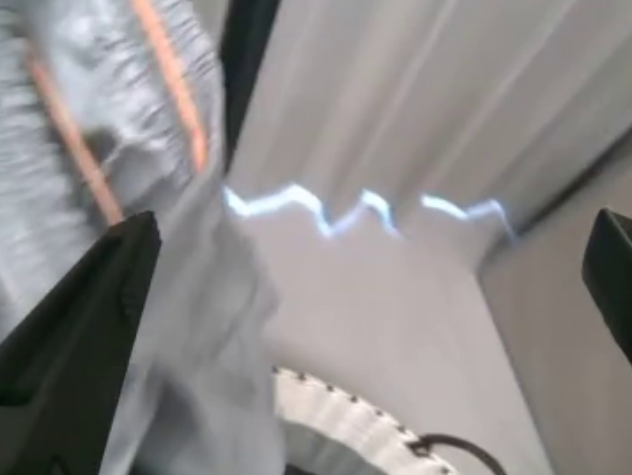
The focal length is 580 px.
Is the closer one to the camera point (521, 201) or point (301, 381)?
point (301, 381)

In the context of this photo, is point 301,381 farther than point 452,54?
No

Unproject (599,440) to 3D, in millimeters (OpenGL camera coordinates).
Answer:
(618, -443, -1219)

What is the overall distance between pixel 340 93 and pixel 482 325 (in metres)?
0.745

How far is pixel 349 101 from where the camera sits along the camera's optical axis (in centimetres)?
117.3

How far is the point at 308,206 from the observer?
1501 mm

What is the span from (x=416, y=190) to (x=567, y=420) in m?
0.658

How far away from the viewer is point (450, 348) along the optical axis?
142.4 centimetres

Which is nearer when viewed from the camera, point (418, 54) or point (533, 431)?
point (418, 54)

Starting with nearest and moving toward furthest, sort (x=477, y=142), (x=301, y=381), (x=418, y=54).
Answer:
(x=301, y=381), (x=418, y=54), (x=477, y=142)

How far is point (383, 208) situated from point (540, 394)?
2.053 feet

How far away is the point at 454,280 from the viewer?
5.100 ft

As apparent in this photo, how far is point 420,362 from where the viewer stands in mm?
1368

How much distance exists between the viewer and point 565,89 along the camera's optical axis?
1.250 metres

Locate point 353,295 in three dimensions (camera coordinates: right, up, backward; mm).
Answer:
(90, -140, -1409)

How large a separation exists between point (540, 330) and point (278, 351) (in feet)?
2.144

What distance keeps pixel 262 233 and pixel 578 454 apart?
889 millimetres

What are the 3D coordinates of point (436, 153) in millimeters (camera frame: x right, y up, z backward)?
(283, 201, -1345)

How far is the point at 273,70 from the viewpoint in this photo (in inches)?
41.50

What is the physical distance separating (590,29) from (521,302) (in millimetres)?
673

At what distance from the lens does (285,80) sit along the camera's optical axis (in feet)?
3.561

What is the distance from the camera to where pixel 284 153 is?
128.1 centimetres

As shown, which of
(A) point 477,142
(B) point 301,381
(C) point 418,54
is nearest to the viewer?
(B) point 301,381
